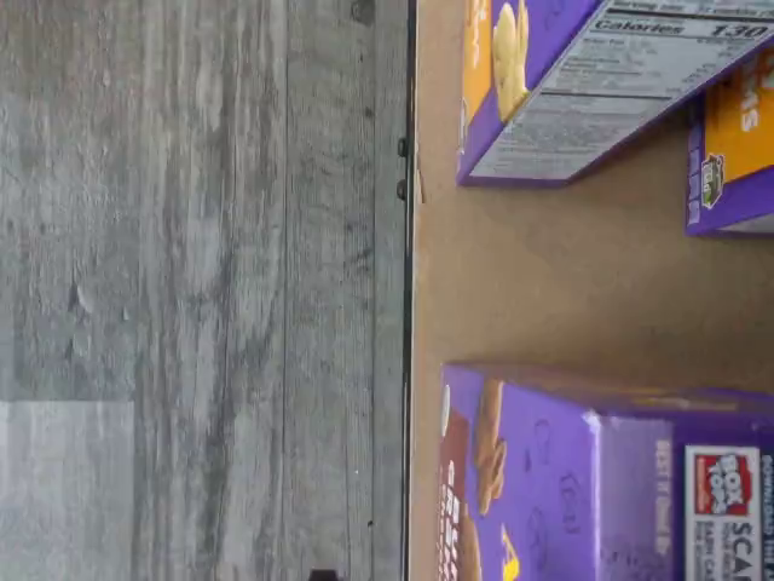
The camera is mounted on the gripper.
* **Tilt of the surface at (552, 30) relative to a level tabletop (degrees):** 87
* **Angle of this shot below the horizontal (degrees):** 87
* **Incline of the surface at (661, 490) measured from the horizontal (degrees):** 3
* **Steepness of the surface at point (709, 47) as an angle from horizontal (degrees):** 90
